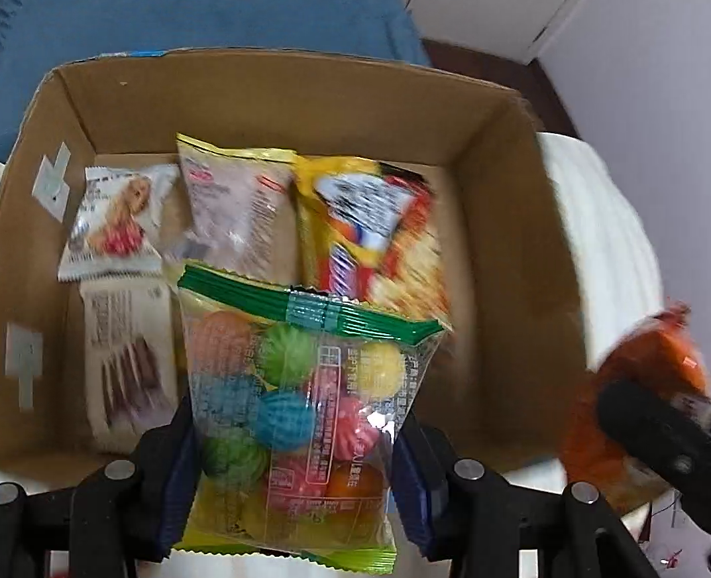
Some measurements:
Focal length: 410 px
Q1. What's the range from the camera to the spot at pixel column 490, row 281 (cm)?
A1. It's roughly 28.5 centimeters from the lens.

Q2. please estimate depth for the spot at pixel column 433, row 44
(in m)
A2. 1.376 meters from the camera.

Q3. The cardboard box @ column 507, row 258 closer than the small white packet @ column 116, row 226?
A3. no

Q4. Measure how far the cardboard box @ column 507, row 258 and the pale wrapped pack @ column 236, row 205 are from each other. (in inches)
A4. Best guess: 7.1 inches.

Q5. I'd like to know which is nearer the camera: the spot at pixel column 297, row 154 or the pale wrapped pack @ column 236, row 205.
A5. Should be the pale wrapped pack @ column 236, row 205.

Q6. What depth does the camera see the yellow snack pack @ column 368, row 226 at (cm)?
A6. I'd say 25.6 centimeters.

